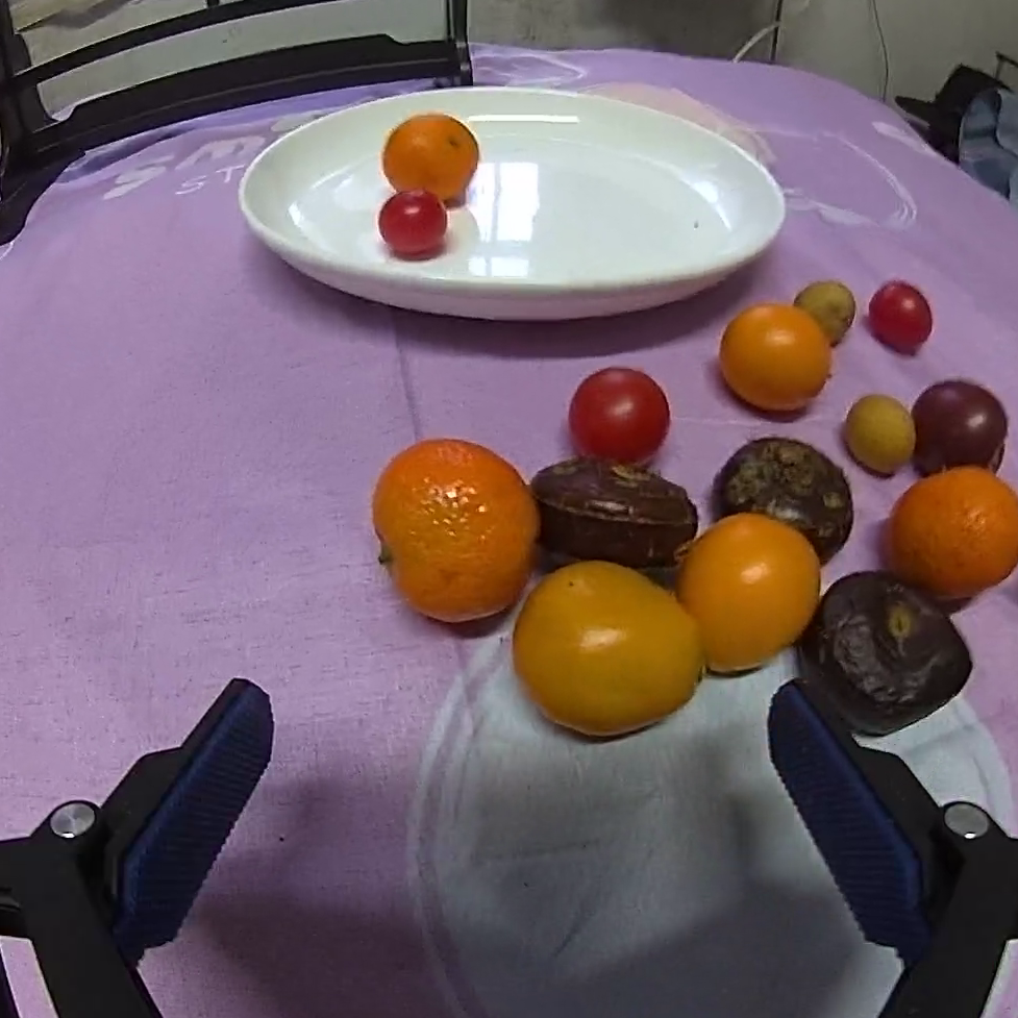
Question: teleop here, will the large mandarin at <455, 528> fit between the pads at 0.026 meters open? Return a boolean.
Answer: false

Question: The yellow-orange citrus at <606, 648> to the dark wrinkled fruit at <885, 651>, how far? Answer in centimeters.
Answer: about 7.2 centimeters

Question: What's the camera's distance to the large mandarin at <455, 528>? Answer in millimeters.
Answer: about 137 millimeters

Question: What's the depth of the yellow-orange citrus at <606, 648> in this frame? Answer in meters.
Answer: about 0.127 meters

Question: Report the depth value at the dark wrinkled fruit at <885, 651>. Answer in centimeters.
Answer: about 13.5 centimeters

